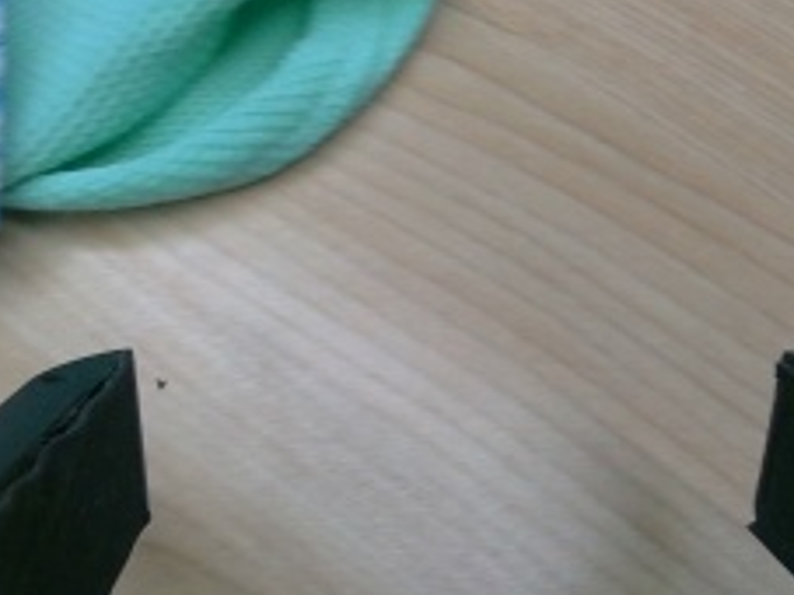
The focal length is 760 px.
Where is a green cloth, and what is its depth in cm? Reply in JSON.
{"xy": [211, 33], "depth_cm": 13.8}
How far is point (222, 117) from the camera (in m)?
0.135
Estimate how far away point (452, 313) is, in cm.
13.3
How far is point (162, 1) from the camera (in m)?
0.135
